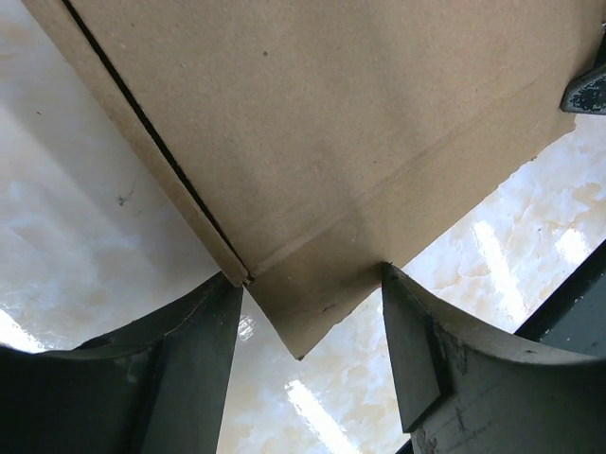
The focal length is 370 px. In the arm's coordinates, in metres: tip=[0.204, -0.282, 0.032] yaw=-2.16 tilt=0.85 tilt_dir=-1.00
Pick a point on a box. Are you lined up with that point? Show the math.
Box: at (318, 136)
Spot straight below the gripper: (310, 275)
Offset right in the picture ≈ -0.011 m (measured in the arm's xy plane; from this camera angle, the point appears right of the landing spot)
Offset up in the picture ≈ 0.050 m
Picture right, in the arm's axes = (cos(yaw), sin(yaw)) = (cos(-2.16), sin(-2.16)) = (-0.556, -0.831)
Picture up, in the arm's axes = (-sin(yaw), cos(yaw)) = (0.831, -0.556)
Move = offset right × picture right + offset up × picture up = -0.011 × (-0.556, -0.831) + 0.050 × (0.831, -0.556) = (0.048, -0.019) m
Goal = tip + move = (0.204, -0.282) + (0.048, -0.019) = (0.252, -0.301) m
Distance to move = √(0.048² + (-0.019)²) = 0.052 m
Lined up (within 0.02 m)? 0.052 ≥ 0.02, so no
